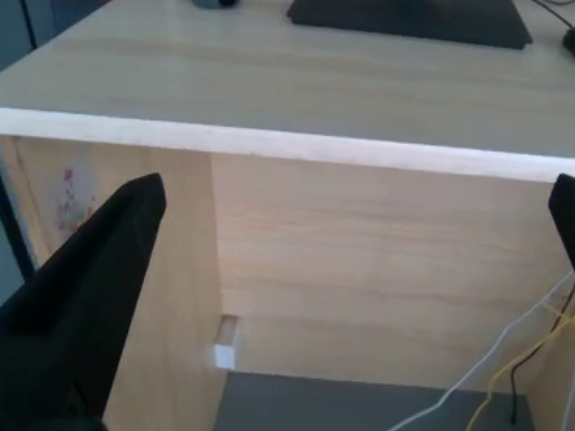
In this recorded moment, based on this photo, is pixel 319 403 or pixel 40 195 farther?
pixel 319 403

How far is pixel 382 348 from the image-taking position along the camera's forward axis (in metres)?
1.16

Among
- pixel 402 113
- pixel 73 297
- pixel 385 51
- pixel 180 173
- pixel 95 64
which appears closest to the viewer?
pixel 73 297

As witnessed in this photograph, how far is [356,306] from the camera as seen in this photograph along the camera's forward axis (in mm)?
1081

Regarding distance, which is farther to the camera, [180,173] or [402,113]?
[180,173]

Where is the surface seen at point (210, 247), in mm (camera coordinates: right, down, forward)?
(-143, 63, 957)

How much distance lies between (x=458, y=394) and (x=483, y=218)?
1.676 ft

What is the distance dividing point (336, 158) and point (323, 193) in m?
0.61

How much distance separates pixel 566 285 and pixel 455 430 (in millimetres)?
429

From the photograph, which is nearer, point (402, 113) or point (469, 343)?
point (402, 113)

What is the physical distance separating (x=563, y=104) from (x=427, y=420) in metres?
0.97

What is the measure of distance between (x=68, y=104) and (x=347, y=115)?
0.17 m

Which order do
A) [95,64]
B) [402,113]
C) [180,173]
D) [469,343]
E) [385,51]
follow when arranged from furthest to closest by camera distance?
[469,343], [180,173], [385,51], [95,64], [402,113]

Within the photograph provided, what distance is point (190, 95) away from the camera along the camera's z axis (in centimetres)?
33.6

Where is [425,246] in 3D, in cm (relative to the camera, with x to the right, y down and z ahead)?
(26.6, 6.2, 95.4)

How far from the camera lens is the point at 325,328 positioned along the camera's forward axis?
1.14 metres

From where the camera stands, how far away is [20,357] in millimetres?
78

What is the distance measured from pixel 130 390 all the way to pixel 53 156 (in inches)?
13.63

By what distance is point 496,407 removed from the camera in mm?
1154

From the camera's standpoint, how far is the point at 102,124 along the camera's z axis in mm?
309

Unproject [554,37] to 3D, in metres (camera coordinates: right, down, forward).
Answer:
(0.267, -0.178, 0.483)

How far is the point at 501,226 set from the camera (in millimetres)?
904

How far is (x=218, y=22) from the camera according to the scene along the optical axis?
47.0 centimetres
